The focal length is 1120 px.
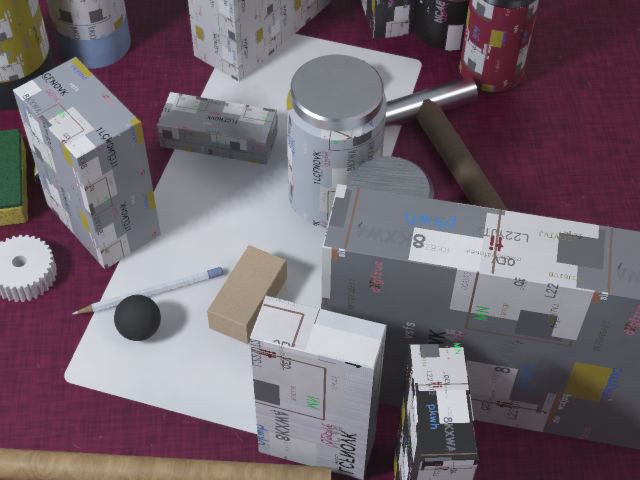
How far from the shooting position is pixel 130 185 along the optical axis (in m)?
0.957

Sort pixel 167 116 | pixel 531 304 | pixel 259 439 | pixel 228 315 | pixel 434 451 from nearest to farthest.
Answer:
1. pixel 434 451
2. pixel 531 304
3. pixel 259 439
4. pixel 228 315
5. pixel 167 116

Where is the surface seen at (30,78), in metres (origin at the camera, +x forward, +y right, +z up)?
(1.107, -0.286, 0.160)

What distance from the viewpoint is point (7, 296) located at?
0.987m

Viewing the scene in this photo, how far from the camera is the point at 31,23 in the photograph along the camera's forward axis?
1.068m

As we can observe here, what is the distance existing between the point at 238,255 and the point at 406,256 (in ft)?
0.945

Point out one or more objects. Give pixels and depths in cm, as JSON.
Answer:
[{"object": "jar", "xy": [331, 129], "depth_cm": 93.1}, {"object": "pencil", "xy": [154, 290], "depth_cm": 99.1}]

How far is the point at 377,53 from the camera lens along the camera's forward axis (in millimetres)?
1180

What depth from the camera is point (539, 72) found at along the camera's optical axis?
1.166 m

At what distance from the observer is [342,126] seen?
92.8 cm

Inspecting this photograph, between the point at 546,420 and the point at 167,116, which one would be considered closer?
the point at 546,420

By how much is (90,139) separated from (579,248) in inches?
15.52

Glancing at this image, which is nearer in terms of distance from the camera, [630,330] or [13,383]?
[630,330]

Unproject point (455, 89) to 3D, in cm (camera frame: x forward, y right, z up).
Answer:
(111.5, 13.5, 15.0)

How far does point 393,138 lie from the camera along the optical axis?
43.69 inches

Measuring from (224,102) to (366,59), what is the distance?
0.570 ft

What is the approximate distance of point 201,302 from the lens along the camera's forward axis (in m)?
0.993

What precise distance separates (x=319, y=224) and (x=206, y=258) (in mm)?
108
